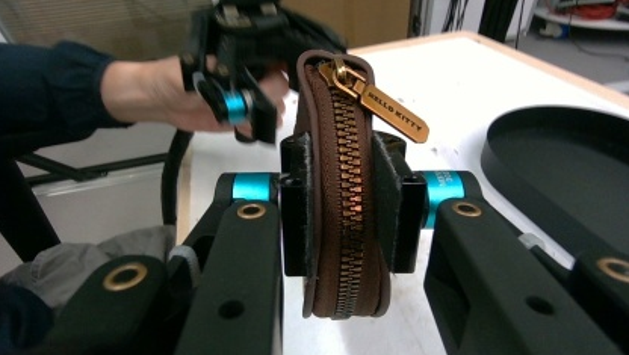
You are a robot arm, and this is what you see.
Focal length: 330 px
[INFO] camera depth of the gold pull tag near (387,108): 11 cm.
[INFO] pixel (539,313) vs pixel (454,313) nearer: Pixel (539,313).
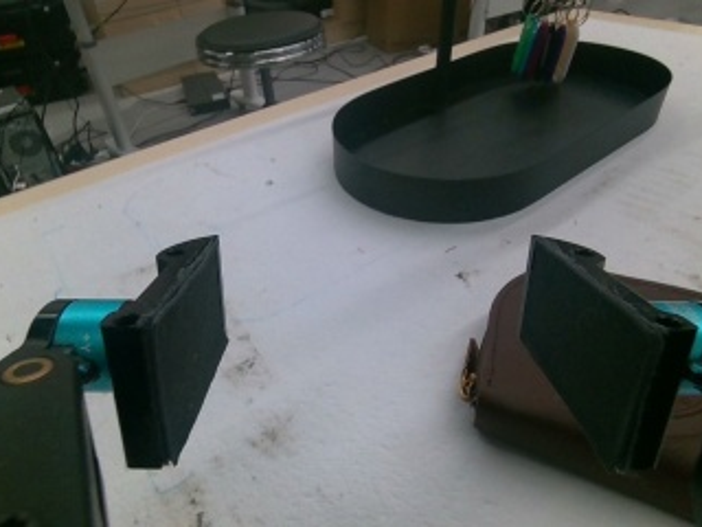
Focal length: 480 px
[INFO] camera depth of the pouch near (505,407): 17 cm.
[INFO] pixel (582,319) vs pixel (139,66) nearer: Pixel (582,319).
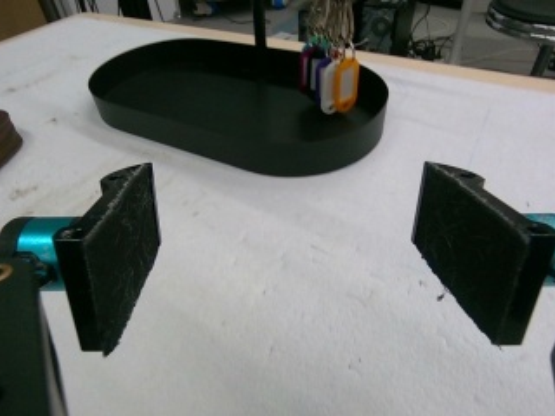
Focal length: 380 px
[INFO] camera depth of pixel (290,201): 26 cm.
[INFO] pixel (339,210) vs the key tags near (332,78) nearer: Pixel (339,210).
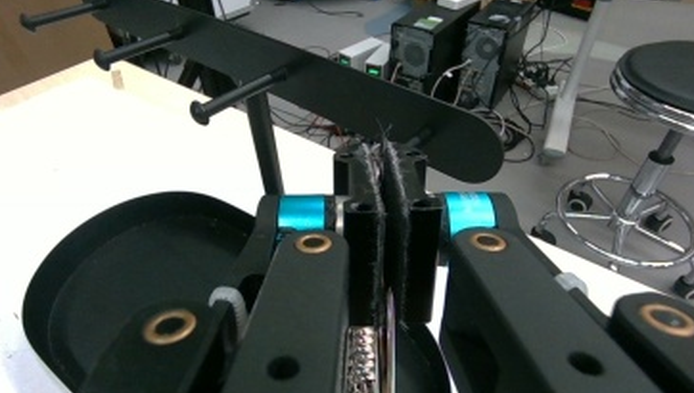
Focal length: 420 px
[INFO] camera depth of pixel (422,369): 25 cm.
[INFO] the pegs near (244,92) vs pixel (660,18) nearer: The pegs near (244,92).
